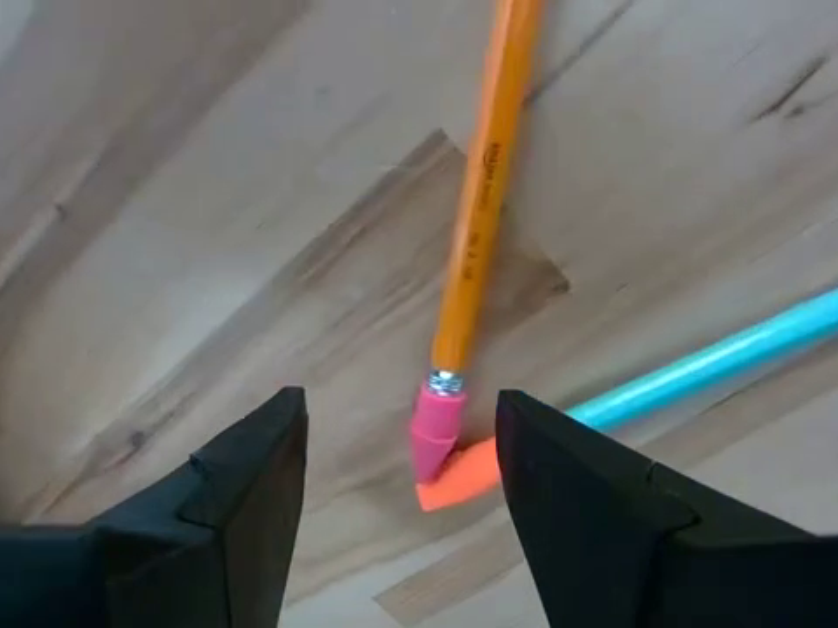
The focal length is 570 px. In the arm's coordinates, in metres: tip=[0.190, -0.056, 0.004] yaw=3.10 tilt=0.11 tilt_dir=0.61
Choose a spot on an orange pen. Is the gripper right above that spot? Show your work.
Orange pen: pixel (435, 424)
Where the gripper would land: (412, 349)
Error right in the picture ≈ 0.007 m
Error up in the picture ≈ -0.016 m
Picture right, in the arm's axes = (cos(yaw), sin(yaw)) = (cos(3.10), sin(3.10)) = (-0.999, 0.042)
Picture up, in the arm's axes = (-sin(yaw), cos(yaw)) = (-0.042, -0.999)
Move = error right * picture right + error up * picture up = 0.007 * (-0.999, 0.042) + (-0.016) * (-0.042, -0.999) = (-0.006, 0.016) m
Target = tip + move = (0.190, -0.056) + (-0.006, 0.016) = (0.184, -0.040) m
Distance to move = sqrt((-0.006)^2 + 0.016^2) = 0.017 m
Lined up (within 0.02 m)? 0.017 < 0.02, so yes
